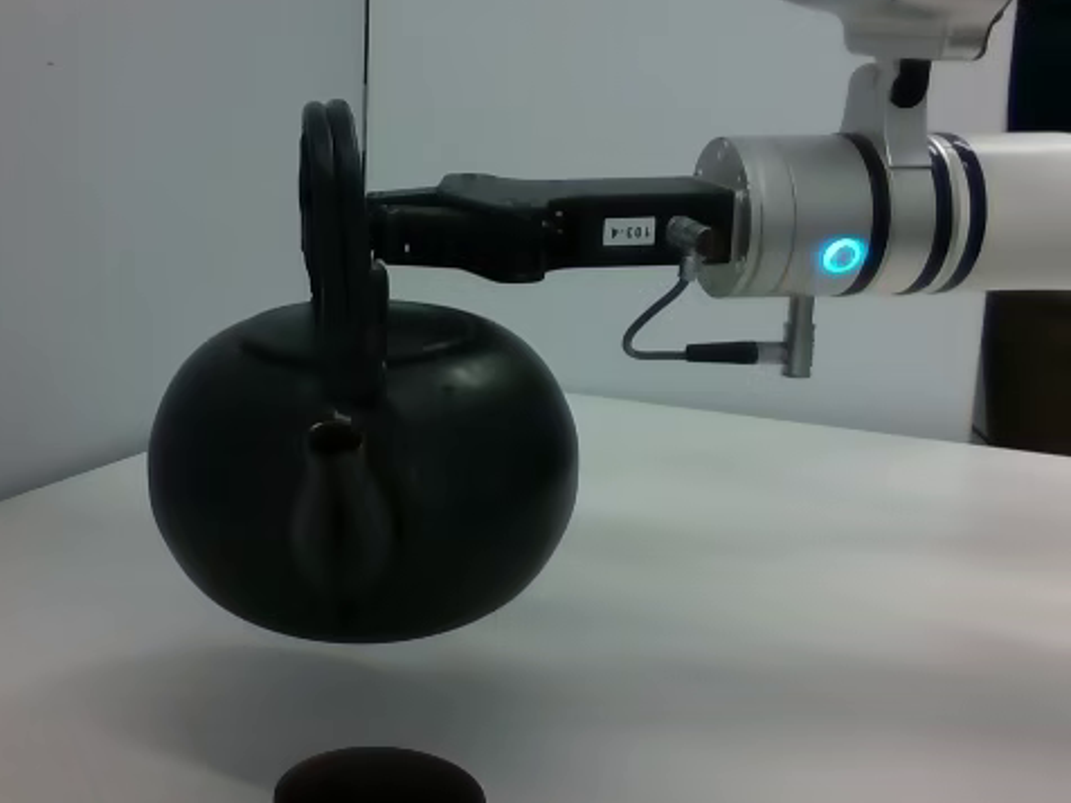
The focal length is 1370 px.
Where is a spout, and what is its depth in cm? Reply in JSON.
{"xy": [343, 538], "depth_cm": 35.6}
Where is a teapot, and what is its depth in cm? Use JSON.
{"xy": [363, 455], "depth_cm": 35.5}
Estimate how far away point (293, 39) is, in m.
0.864
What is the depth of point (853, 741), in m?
0.429
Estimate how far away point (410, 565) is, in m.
0.361
